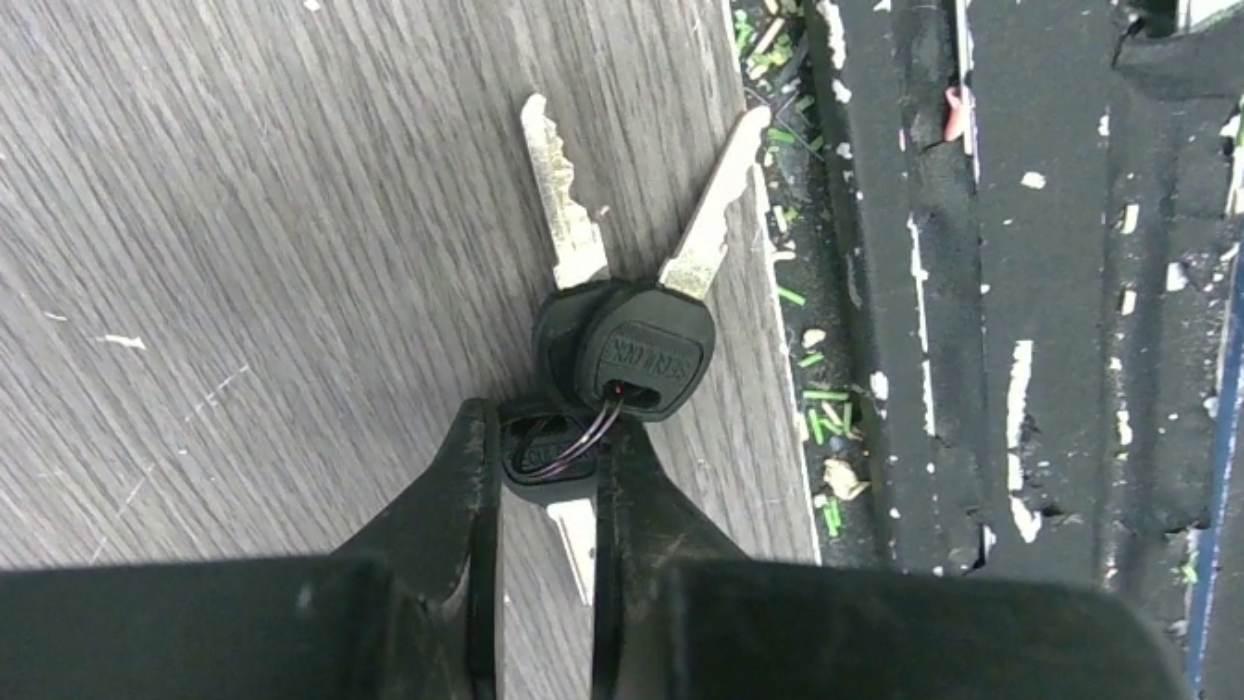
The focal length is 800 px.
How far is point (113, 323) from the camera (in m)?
0.143
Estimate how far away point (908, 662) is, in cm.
3.2
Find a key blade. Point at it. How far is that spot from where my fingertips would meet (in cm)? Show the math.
Where the fingertips would meet: pixel (543, 427), depth ≈ 14.9 cm
Key blade: pixel (691, 269), depth ≈ 13.3 cm
Forward = object depth − fingertip depth = 13.3 − 14.9 = -1.6 cm
Right of the fingertips ≈ 2.5 cm
Down from the fingertips ≈ -2.8 cm
Straight-line distance = √(forward² + right² + down²) = √((-1.6)² + 2.5² + (-2.8)²) = 4.1 cm
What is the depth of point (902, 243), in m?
0.131
